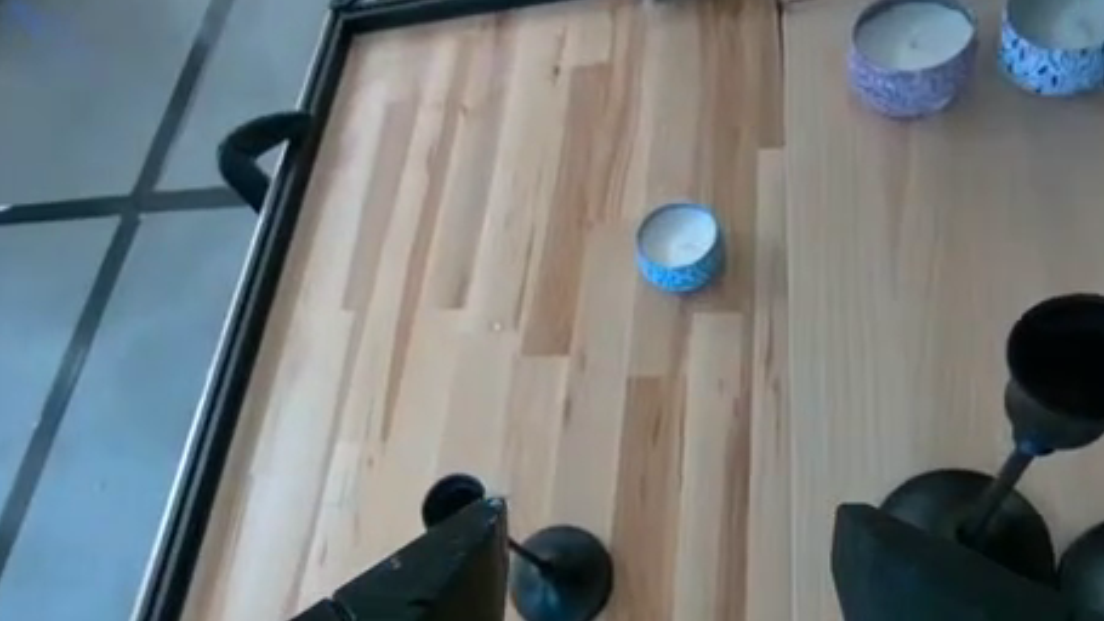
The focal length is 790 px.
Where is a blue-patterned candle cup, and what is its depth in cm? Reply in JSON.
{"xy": [915, 30], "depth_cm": 39.6}
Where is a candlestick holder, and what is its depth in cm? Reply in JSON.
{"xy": [559, 568], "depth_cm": 49.6}
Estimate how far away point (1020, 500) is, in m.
0.32
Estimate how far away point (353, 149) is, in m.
0.73
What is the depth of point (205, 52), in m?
2.40
